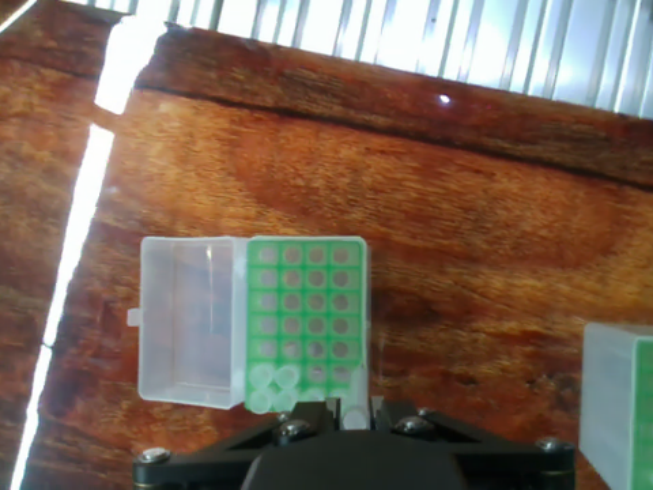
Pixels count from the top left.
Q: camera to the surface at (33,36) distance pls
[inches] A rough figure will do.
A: Approx. 24in
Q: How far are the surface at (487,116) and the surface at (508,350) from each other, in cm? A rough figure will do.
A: Approx. 22cm
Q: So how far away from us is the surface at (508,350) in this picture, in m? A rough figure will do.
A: Approx. 0.56m
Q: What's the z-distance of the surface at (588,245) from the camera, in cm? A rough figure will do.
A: Approx. 55cm
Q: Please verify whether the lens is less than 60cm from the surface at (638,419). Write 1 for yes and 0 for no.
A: 1
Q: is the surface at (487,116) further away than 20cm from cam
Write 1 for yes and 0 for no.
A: 1
